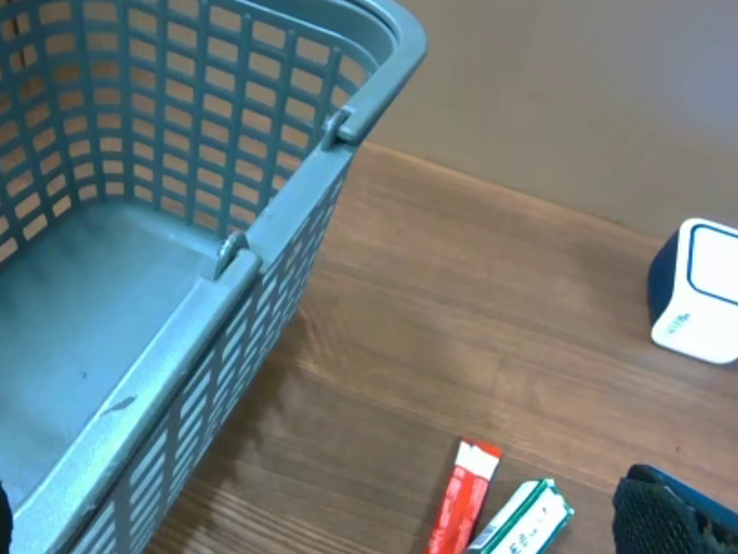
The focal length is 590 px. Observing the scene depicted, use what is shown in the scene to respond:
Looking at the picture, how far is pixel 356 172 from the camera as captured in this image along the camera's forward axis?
0.732 metres

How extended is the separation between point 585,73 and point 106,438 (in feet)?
2.132

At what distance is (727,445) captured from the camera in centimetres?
56.2

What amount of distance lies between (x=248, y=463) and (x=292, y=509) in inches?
1.89

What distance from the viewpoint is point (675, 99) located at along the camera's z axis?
65.6 centimetres

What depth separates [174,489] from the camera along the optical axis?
0.360 meters

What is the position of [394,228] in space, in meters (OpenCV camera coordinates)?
(0.027, -0.054, 0.672)

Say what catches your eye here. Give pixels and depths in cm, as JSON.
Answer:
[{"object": "basket", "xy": [279, 237], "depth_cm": 21.5}]

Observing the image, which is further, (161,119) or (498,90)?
(498,90)

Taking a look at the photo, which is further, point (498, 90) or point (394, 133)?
point (394, 133)

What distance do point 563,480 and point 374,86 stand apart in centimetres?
36.5

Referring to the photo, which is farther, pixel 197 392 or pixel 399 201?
pixel 399 201

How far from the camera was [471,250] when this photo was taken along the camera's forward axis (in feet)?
2.206

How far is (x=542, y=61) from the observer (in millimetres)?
663

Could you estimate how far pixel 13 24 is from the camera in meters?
0.401

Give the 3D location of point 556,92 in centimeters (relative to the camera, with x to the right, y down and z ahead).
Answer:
(20.6, -20.5, 68.1)

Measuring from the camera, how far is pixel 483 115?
720mm

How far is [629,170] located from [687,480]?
14.09 inches
